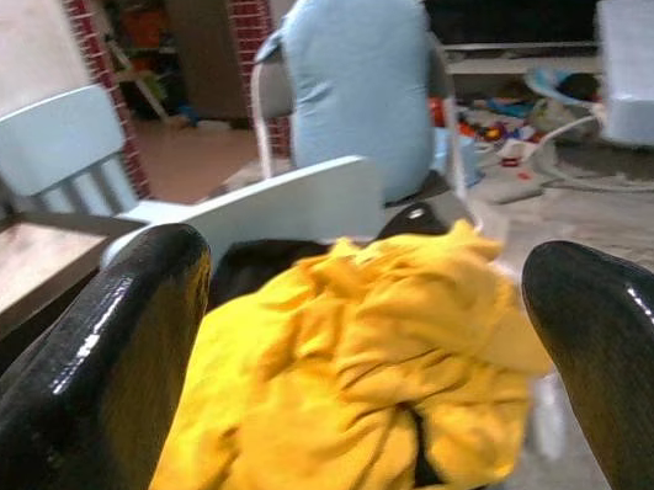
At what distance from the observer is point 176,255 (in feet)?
0.284

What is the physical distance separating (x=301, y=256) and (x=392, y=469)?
27.3 cm

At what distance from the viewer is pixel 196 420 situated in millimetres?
347

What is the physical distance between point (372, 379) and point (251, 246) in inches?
9.85

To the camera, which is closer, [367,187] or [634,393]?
[634,393]

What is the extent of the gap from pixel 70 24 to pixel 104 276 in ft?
4.763

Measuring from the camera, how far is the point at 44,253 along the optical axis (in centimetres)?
94.3

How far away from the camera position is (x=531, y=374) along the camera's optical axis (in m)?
0.375

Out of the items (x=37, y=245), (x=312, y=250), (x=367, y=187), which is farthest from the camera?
(x=37, y=245)

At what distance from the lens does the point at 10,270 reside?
90.9 centimetres

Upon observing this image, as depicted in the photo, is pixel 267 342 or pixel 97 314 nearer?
pixel 97 314

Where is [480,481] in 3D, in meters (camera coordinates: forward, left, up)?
(0.340, -0.104, -0.159)

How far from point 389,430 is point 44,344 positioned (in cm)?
30.8

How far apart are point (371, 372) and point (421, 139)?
28.80 inches

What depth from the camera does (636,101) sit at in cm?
44.4

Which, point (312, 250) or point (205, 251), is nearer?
point (205, 251)

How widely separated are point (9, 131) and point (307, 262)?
101.0 centimetres

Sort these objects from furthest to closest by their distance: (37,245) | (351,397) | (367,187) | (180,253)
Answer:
(37,245), (367,187), (351,397), (180,253)

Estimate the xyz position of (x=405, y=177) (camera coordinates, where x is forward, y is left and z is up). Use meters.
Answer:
(1.002, -0.160, 0.135)

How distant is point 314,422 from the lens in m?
0.325

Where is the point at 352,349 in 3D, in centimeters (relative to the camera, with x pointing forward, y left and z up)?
(35.4, -1.9, -7.2)

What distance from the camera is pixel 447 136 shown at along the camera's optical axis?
3.761 ft

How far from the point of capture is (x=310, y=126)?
0.993m
